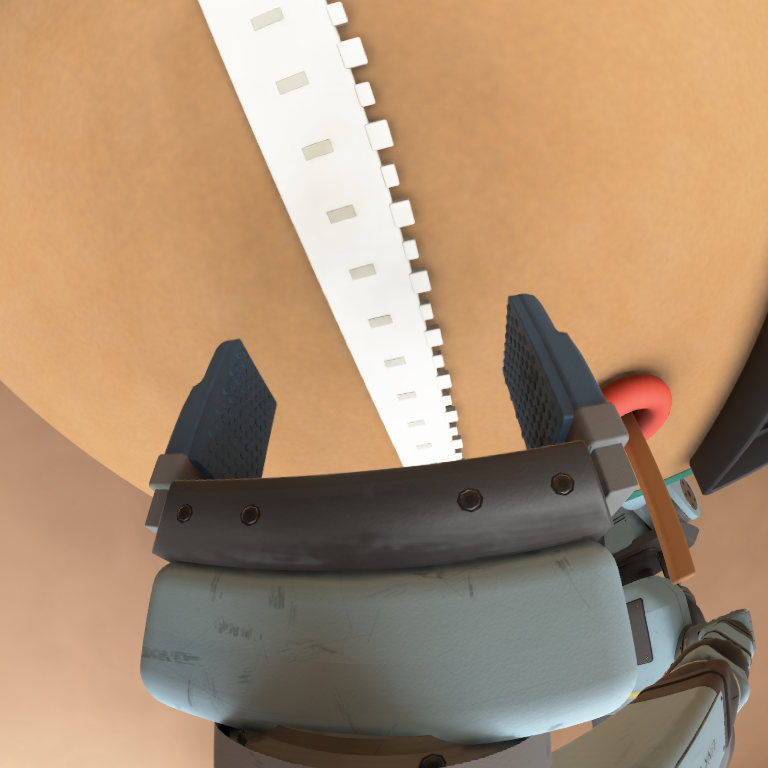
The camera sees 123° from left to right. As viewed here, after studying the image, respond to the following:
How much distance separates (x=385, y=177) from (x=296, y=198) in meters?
0.04

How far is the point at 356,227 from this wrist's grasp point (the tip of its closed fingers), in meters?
0.06

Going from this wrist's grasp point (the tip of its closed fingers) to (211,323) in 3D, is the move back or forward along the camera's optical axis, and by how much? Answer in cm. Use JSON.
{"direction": "forward", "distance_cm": 5.5}

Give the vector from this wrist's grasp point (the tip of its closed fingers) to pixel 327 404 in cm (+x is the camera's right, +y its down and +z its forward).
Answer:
(-3.6, 2.5, 10.8)

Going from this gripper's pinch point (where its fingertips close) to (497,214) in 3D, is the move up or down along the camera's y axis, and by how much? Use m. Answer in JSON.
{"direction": "up", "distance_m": 0.067}

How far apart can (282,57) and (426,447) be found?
0.26 m

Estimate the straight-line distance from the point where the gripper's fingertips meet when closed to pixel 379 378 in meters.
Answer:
0.09

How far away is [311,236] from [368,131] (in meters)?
0.05

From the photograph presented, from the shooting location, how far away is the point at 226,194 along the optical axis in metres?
0.13

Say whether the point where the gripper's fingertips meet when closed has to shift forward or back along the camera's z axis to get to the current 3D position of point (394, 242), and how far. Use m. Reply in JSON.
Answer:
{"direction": "forward", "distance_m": 0.022}

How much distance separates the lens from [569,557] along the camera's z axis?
49 mm

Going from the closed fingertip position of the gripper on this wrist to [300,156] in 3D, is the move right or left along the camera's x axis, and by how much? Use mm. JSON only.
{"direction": "left", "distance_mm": 31}

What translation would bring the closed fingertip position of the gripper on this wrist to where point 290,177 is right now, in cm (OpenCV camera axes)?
(-3.6, -7.5, -0.3)

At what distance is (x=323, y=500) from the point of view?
0.07 metres

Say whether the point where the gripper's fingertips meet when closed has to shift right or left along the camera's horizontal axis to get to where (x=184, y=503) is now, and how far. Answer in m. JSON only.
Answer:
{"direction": "left", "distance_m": 0.043}

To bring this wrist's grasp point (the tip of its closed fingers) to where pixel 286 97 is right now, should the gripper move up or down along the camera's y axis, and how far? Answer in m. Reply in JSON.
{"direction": "up", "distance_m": 0.099}

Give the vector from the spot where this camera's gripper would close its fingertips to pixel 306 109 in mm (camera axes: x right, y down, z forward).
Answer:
(-27, -95, -24)

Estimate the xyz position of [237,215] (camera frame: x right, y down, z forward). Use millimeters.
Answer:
(-67, -77, 142)

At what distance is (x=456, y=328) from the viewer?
19.4 centimetres

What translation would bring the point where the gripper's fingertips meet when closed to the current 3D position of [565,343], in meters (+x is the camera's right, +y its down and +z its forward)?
(0.054, -0.001, -0.040)
